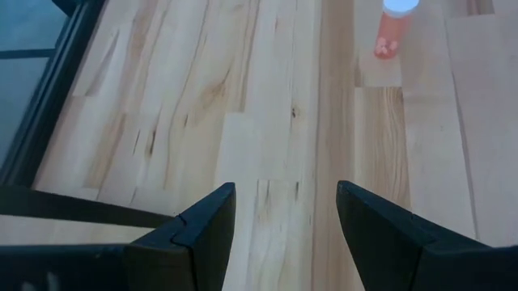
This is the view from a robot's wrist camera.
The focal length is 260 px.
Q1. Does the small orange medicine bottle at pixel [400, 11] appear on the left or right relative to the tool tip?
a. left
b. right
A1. b.

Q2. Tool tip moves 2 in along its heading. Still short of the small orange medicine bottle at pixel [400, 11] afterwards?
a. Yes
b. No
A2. a.

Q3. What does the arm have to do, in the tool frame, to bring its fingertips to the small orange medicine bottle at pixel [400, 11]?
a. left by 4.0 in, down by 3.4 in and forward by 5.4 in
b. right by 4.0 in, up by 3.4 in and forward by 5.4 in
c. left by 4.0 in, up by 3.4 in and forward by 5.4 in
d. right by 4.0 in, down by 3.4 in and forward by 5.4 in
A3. b.

